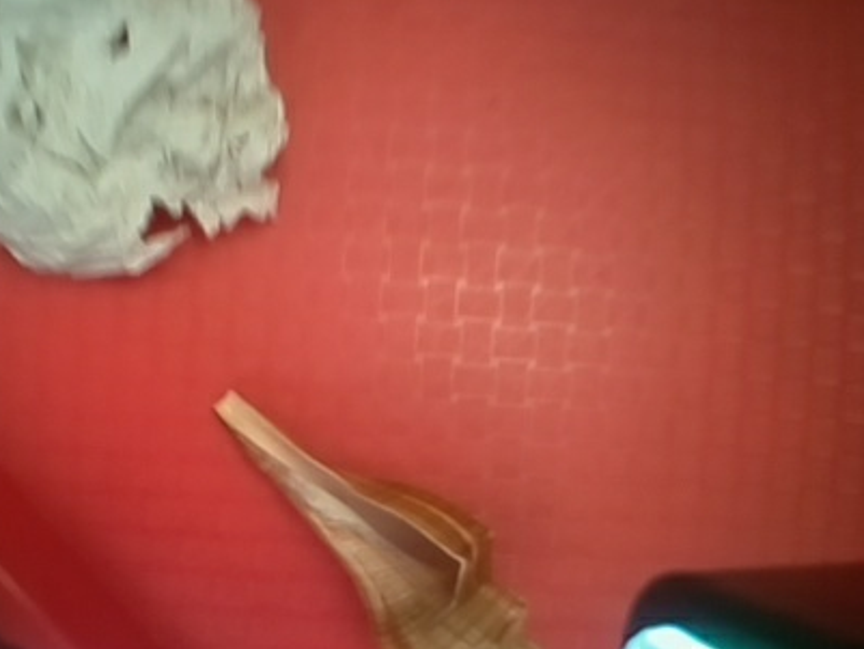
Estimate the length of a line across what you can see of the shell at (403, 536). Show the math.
Actual span ≈ 2.4 cm
Opposite edges: (349, 575), (446, 506)
Span in the image = √((446 − 349)² + (575 − 506)²) = 119 px
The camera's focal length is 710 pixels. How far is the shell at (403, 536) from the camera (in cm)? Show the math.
Depth = focal length × actual span / span in the image = 710 × 2.4 / 119 = 14.3 cm
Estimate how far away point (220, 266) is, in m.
0.157
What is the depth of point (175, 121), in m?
0.135
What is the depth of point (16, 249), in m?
0.143
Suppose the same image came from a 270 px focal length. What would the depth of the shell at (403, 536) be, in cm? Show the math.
Depth = focal length × actual span / span in the image = 270 × 2.4 / 119 = 5.4 cm
